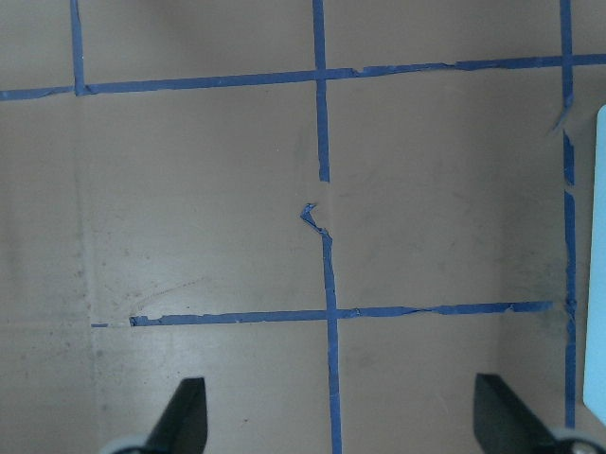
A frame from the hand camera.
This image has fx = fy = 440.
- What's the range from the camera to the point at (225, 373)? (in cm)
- 45.5 centimeters
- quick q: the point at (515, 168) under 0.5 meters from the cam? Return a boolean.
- true
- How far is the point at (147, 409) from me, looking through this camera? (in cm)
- 46.2 centimeters
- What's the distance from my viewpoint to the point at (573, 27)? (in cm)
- 41.3 centimeters
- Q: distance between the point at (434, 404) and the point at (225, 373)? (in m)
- 0.217 meters
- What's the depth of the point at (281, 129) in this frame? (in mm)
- 433 millimeters
